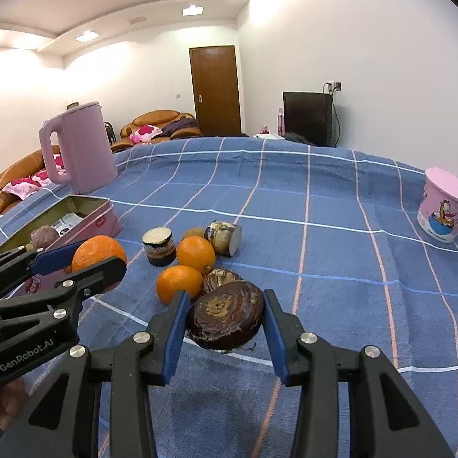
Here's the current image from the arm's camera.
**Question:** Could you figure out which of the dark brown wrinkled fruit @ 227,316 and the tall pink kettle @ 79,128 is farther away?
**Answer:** It's the tall pink kettle.

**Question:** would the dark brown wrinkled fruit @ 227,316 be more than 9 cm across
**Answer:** No.

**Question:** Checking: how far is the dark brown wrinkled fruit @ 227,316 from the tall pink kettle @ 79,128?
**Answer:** About 0.518 m.

